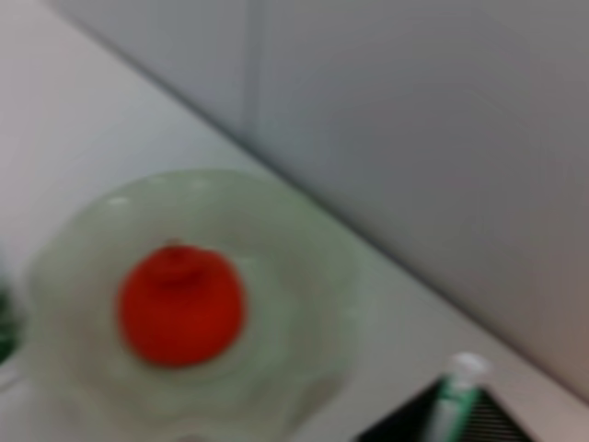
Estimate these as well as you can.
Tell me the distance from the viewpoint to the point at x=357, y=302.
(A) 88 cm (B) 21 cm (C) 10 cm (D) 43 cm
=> D
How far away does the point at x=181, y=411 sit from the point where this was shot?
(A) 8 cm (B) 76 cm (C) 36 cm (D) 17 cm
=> C
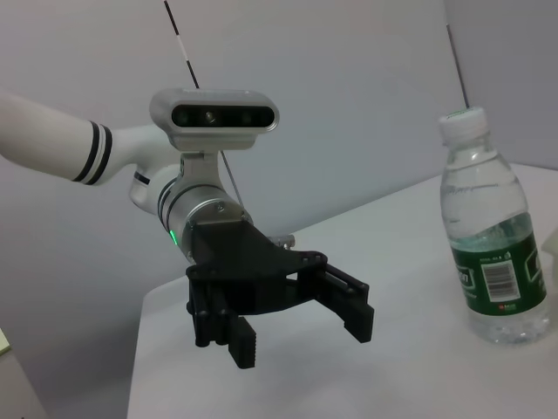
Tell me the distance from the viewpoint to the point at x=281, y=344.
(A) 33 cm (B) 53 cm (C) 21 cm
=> B
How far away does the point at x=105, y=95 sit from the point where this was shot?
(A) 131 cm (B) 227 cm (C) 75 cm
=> C
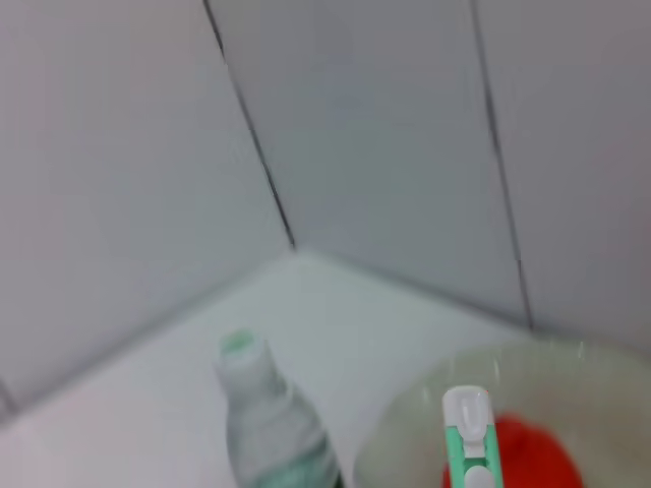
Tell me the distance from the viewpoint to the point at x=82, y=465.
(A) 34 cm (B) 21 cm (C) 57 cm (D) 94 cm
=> C
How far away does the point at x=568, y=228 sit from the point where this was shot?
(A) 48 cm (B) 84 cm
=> A
